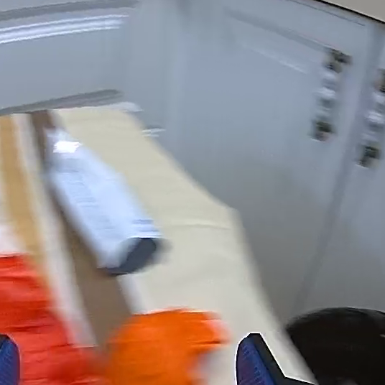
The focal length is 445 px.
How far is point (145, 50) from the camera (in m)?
0.727
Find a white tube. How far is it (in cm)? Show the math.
Location: (101, 212)
Edges: (68, 218), (124, 182)
Apparent span = sqrt((124 - 68)**2 + (218 - 182)**2) = 67 px
Physical span ~ 4.1 cm
Distance = focal length * physical span / apparent span = 445 * 4.1 / 67 = 27.2 cm
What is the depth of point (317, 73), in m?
0.493
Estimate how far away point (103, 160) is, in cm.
34.7
